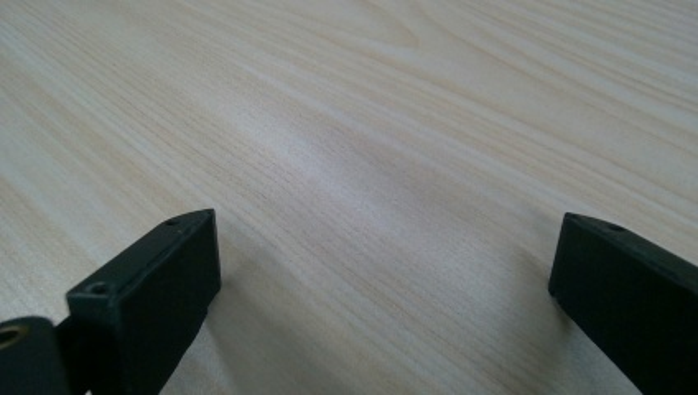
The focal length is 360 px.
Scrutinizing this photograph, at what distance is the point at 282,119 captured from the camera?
0.415 ft

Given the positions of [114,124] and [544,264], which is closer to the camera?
[544,264]

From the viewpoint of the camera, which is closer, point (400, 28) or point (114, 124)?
point (114, 124)

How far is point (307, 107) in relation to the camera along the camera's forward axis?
0.423 feet

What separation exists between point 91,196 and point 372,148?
3.60 inches

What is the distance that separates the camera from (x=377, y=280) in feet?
0.333

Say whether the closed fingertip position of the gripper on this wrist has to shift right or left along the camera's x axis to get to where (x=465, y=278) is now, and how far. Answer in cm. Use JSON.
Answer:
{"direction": "right", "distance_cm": 2.4}

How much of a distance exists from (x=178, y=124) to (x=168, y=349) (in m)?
0.086

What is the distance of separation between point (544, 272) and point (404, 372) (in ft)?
0.163

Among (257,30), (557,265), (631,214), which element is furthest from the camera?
(257,30)

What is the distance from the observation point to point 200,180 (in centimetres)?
11.5

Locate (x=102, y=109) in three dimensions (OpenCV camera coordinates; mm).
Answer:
(-89, -32, 128)

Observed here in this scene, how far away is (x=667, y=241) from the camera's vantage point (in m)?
0.107

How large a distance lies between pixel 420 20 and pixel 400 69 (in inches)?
1.20

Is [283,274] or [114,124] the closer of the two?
[283,274]

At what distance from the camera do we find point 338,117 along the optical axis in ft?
0.417

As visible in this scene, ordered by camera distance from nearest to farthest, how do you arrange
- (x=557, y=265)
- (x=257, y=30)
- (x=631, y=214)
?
(x=557, y=265) → (x=631, y=214) → (x=257, y=30)

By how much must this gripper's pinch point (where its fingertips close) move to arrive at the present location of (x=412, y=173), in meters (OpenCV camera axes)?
(0.012, -0.014, 0.005)

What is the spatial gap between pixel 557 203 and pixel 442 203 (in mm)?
37

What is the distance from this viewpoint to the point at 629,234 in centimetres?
7.1

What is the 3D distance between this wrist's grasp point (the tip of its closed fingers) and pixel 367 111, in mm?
41

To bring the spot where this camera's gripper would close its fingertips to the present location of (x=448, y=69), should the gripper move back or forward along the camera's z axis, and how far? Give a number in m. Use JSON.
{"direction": "forward", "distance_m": 0.025}

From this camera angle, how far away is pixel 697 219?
0.110 m

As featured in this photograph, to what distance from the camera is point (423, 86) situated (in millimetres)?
134

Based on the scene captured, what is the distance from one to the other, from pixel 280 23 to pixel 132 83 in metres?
0.062

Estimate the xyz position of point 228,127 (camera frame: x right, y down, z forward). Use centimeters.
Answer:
(-4.2, -2.4, 12.5)

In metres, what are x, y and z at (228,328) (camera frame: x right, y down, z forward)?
(-0.032, 0.035, 0.096)
